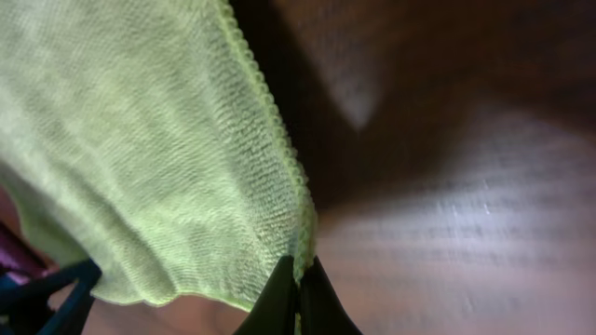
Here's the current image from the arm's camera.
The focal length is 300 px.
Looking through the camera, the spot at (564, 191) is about 69 millimeters away.
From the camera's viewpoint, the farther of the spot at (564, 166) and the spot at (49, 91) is the spot at (49, 91).
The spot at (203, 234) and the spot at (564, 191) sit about 134 millimeters from each other.
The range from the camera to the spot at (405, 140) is 81 millimeters.
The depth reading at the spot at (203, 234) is 146 millimeters.
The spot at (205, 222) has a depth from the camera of 139 millimeters.
